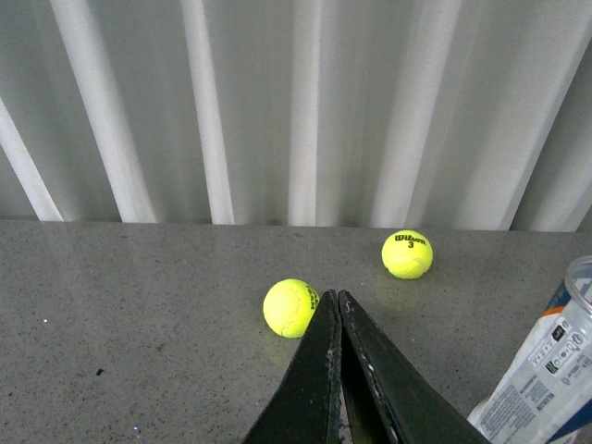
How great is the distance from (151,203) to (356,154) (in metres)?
0.350

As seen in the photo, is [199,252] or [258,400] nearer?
[258,400]

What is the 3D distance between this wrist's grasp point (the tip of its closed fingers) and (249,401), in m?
0.317

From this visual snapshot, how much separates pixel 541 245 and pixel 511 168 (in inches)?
6.24

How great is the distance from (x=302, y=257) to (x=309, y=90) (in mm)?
244

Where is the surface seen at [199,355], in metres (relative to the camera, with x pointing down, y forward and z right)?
(0.145, 0.417, -0.109)

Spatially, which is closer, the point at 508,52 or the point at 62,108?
the point at 508,52

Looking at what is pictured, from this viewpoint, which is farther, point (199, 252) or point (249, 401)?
point (199, 252)

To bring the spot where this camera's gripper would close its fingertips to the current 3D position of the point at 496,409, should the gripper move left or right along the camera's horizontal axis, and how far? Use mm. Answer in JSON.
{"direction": "right", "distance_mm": 149}

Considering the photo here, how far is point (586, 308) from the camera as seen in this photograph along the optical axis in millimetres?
213

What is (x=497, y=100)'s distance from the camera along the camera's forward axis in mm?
522

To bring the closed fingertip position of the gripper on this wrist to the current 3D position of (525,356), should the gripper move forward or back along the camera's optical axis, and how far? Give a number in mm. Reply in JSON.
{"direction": "forward", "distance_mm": 157}

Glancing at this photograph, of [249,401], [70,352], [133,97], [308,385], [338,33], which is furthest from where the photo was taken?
[133,97]

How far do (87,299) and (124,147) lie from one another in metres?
0.227

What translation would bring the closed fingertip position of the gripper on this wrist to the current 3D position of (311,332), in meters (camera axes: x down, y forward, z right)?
(0.001, -0.021, -0.005)

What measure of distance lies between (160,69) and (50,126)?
0.199 metres

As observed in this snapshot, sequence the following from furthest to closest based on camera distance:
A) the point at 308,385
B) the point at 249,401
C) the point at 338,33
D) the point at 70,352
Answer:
the point at 338,33, the point at 70,352, the point at 249,401, the point at 308,385

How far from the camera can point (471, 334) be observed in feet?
1.501

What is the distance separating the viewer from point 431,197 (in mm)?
619

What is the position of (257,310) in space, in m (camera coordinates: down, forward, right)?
(0.107, 0.477, -0.049)

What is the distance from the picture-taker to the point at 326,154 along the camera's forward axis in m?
0.567

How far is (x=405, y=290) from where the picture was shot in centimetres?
51.8

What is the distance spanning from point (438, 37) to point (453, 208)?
11.25 inches

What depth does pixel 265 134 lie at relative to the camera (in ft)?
1.861

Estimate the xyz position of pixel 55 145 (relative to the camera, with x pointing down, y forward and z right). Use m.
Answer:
(-0.128, 0.571, -0.376)

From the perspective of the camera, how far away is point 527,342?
26.1 cm

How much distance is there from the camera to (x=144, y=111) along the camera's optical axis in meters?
0.541
